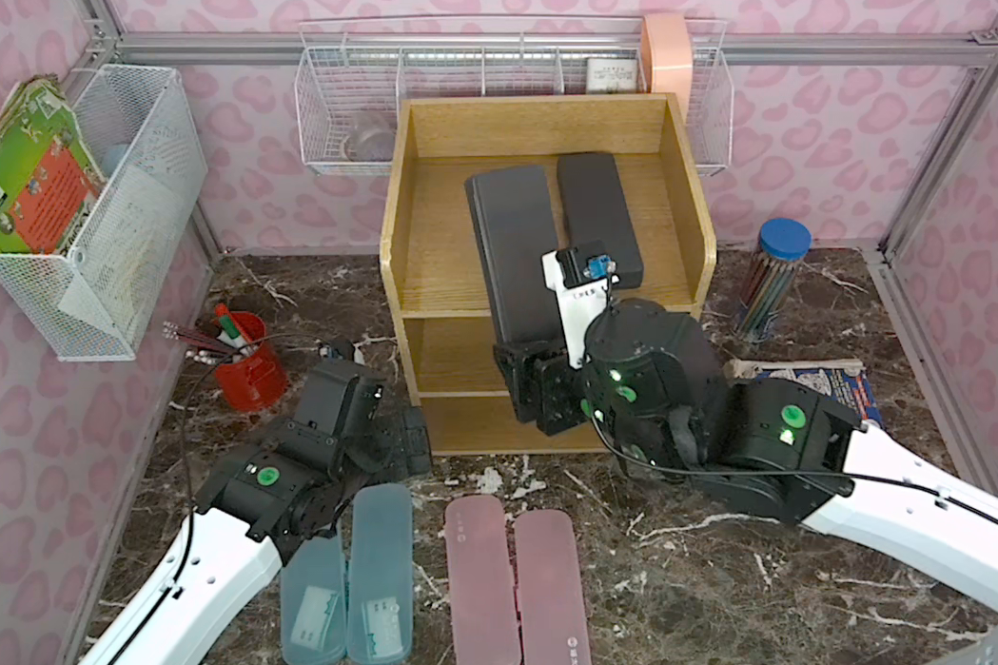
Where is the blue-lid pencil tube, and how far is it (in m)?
(785, 243), 0.964 m
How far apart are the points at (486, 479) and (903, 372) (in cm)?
64.8
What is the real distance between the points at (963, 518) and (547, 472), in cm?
60.2
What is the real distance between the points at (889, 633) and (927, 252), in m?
0.650
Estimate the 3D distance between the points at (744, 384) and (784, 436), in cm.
5.7
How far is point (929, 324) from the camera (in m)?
1.185
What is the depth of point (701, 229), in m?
0.693
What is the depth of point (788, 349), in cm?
110.2
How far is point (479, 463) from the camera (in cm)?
97.9
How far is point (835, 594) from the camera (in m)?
0.858
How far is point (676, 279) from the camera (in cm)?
76.1
